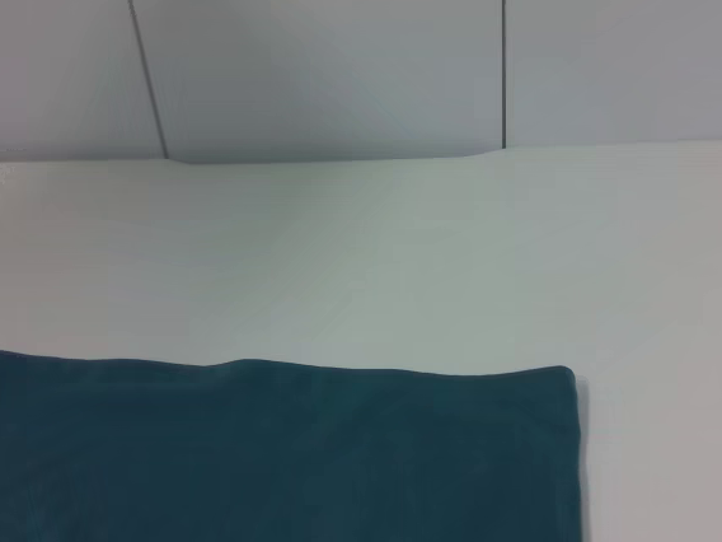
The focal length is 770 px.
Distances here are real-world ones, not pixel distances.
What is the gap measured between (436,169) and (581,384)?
1.308 ft

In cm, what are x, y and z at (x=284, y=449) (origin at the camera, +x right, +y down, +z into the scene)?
(-4.2, 9.8, 42.0)

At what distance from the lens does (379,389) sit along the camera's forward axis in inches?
18.15

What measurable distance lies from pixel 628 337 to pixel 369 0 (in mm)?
464

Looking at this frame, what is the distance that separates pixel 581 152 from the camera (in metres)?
0.813

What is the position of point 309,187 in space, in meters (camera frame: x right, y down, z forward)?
(-0.053, -0.086, 0.795)

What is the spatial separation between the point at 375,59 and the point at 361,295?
0.344 m

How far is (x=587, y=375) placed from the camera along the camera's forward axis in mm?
460

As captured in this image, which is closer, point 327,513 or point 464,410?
point 327,513

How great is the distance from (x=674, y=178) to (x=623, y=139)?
10.5cm

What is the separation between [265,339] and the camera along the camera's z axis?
53.0 centimetres

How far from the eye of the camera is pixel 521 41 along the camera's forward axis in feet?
2.558

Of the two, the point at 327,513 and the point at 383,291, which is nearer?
the point at 327,513

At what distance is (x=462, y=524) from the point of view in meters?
0.361

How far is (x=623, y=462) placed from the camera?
1.283ft

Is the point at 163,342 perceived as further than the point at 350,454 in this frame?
Yes

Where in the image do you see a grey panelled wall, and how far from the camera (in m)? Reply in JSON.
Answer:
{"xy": [327, 66], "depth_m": 0.832}

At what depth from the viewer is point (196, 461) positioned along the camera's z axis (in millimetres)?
419
